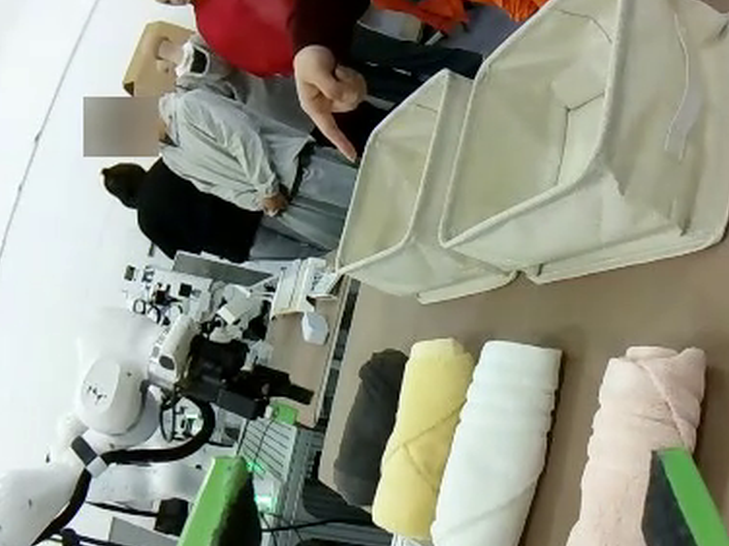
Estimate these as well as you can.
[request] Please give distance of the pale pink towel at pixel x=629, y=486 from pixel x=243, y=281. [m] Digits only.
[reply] 2.614
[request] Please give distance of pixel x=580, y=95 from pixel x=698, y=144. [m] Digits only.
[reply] 0.244
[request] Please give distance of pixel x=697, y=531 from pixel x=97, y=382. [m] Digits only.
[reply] 0.899
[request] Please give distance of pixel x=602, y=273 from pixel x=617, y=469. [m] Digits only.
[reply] 0.240
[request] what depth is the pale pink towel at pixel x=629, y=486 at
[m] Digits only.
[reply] 0.412
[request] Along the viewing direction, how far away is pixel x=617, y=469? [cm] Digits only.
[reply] 42.4
